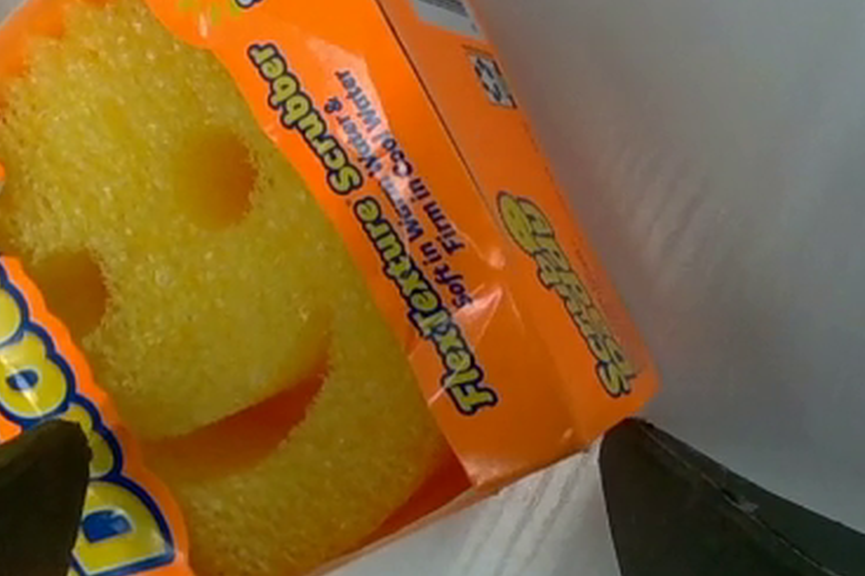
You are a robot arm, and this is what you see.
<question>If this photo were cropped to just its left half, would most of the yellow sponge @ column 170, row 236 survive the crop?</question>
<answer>Yes</answer>
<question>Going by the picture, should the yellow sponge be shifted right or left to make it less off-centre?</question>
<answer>Right</answer>
